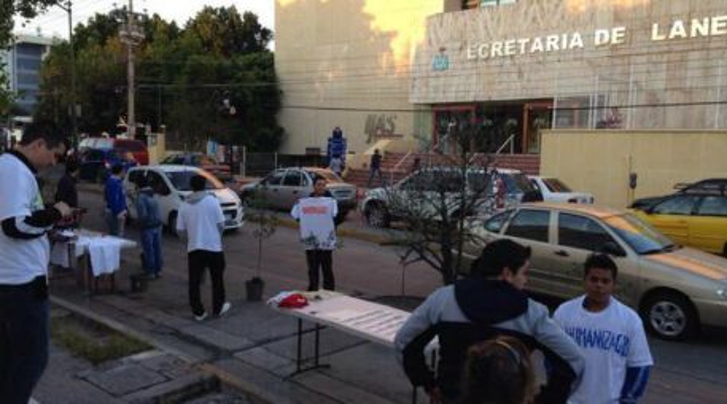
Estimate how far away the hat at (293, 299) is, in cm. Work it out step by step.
Edges: (278, 304), (308, 303)
Physical size ≈ 26.2 cm
Size in pixels = sqrt((308 - 278)^2 + (304 - 303)^2) = 30 px
Focal length ≈ 730 px
Depth = focal length * physical size / size in pixels = 730 * 26.2 / 30 = 637.5 cm
